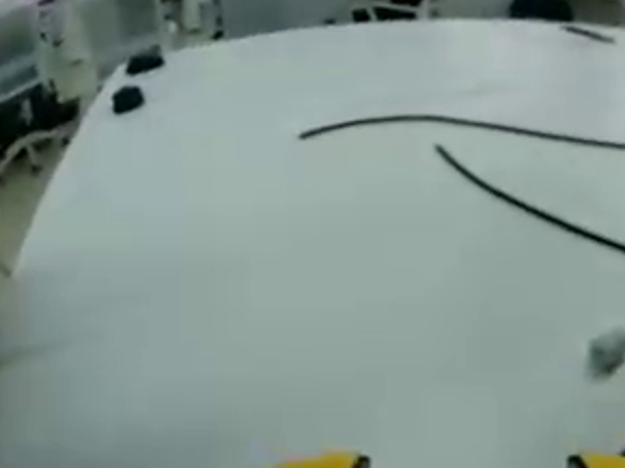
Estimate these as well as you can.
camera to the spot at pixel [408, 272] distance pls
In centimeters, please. 35.8 centimeters
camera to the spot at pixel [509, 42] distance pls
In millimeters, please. 964 millimeters
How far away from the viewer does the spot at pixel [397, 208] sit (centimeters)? 43.3 centimeters
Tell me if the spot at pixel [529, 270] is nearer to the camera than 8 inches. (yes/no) no
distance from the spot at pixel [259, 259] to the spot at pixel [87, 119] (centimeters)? 58.4 centimeters
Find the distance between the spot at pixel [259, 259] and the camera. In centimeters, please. 39.4 centimeters
